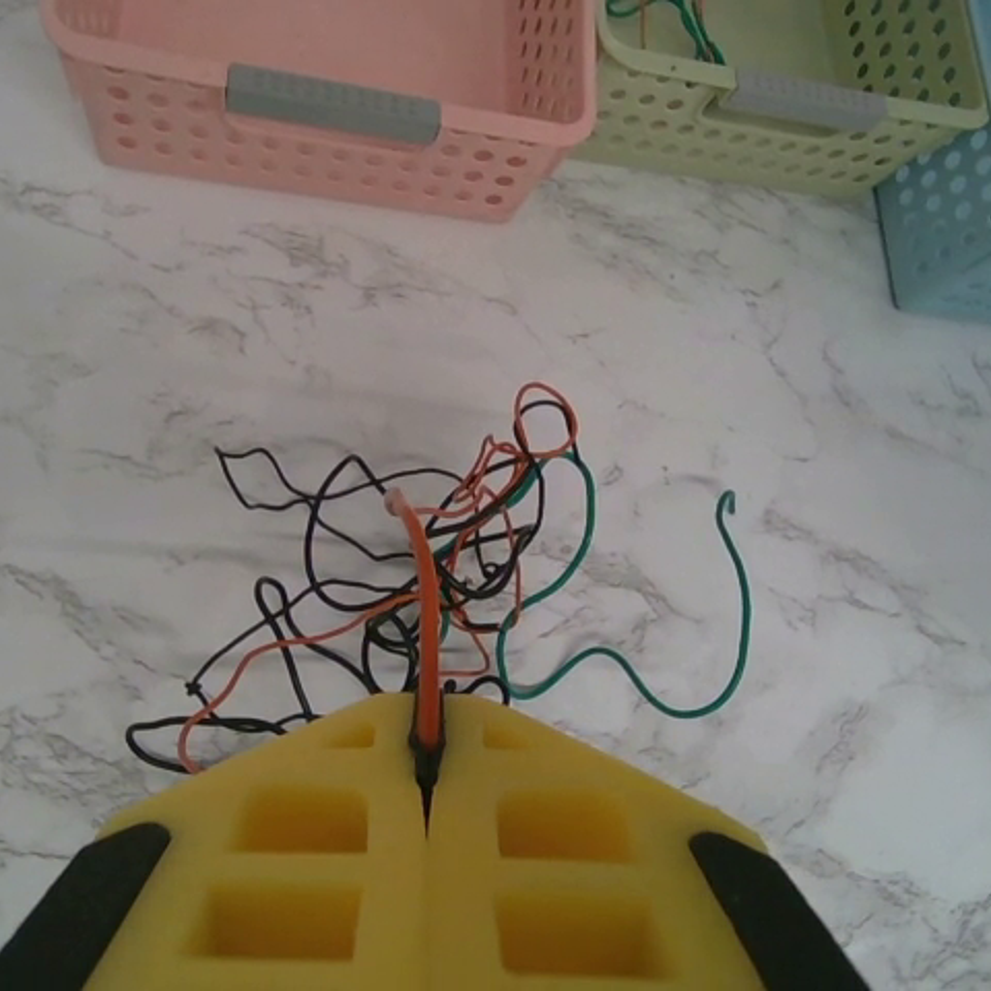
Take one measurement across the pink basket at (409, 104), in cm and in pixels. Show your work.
Actual size ≈ 20.2 cm
Edge pixels: (85, 110), (593, 110)
Apparent size = 593 − 85 = 508 px
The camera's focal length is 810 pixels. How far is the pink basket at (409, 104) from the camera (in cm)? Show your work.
Depth = focal length × actual size / apparent size = 810 × 20.2 / 508 = 32.2 cm
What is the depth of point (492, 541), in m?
0.350
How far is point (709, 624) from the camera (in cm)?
37.0
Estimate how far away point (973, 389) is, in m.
0.447
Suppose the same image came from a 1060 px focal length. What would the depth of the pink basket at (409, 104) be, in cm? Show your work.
Depth = focal length × actual size / apparent size = 1060 × 20.2 / 508 = 42.1 cm
